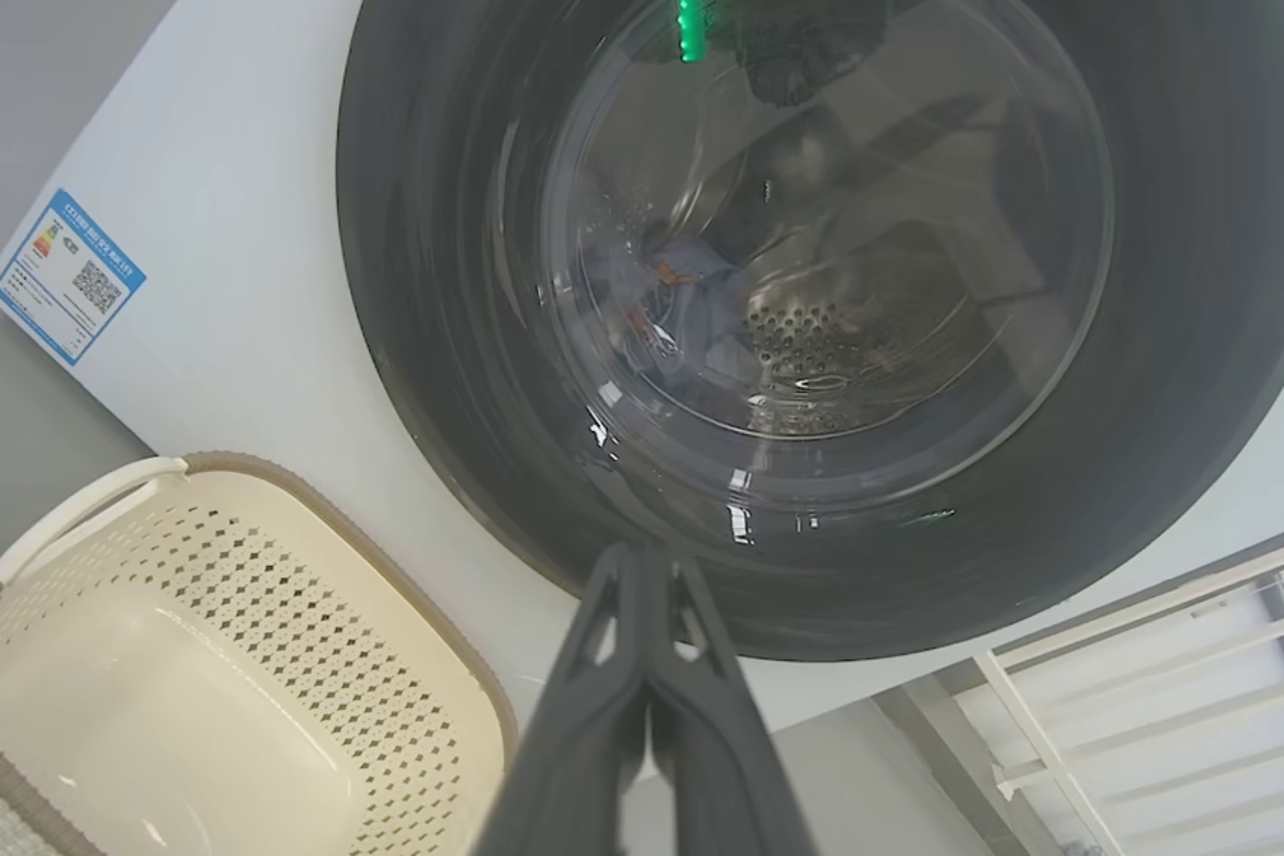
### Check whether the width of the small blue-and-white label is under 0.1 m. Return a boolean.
true

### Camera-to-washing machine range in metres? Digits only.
0.385

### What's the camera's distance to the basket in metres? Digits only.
0.466

